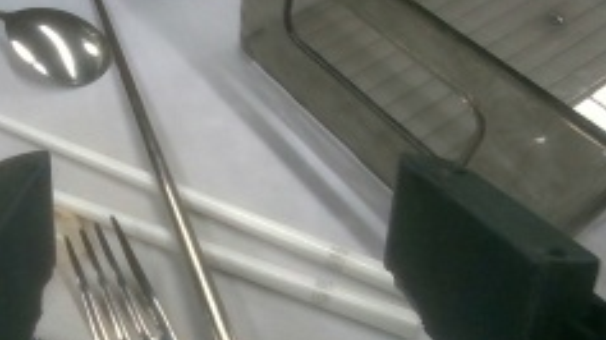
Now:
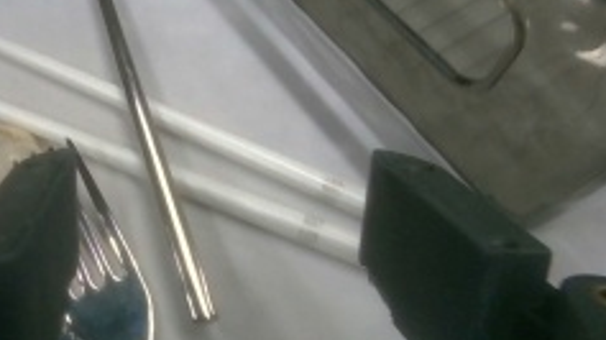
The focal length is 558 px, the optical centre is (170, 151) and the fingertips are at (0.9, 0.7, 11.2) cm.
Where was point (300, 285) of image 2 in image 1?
out of view
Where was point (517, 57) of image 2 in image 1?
[481, 142]
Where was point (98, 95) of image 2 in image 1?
[132, 181]
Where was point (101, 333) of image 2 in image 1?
out of view
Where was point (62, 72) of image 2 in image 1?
[99, 161]
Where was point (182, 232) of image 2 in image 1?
[210, 294]
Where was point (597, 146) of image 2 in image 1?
[554, 214]
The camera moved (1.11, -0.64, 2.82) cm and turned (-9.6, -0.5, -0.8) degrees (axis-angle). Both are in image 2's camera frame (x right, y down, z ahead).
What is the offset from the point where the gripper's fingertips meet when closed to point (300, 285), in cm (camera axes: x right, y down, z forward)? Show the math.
Match in image 1: out of view, so can't triangulate
Estimated depth ≈ 15.6 cm
Right of the camera = (x − centre x) × depth / focal length = (300 − 170) × 15.6 / 558 = 3.6 cm
Down from the camera = (y − centre y) × depth / focal length = (285 − 151) × 15.6 / 558 = 3.7 cm
Offset = (right, down, depth) − fingertips = (3.6, 3.7, 15.6) − (0.9, 0.7, 11.2) = (2.7, 3.0, 4.4) cm
Between the fingers? no
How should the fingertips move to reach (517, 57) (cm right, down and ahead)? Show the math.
Match in image 1: (481, 142)
Lens distortion: small
With the camera's turn undone = (481, 142) rotated by (9.6, 0.5, 0.8) degrees = (493, 52)
Disparity in x = 493 − 517 = -24 px
Pixels from centre = 493 − 170 = 323 px
Depth = (focal length × move right − pixels from centre × move ahead) / disparity = (558 × 1.11 − 323 × 2.82) / (-24) = (619.38 − 910.86) / (-24) = -291.48 / (-24) = 12.1 cm
Right of the camera = (x − centre x) × depth / focal length = (517 − 170) × 12.1 / 558 = 7.5 cm
Down from the camera = (y − centre y) × depth / focal length = (57 − 151) × 12.1 / 558 = -2.0 cm
Offset = (right, down, depth) − fingertips = (7.5, -2.0, 12.1) − (0.9, 0.7, 11.2) = (6.6, -2.7, 0.9) cm
Between the fingers? no
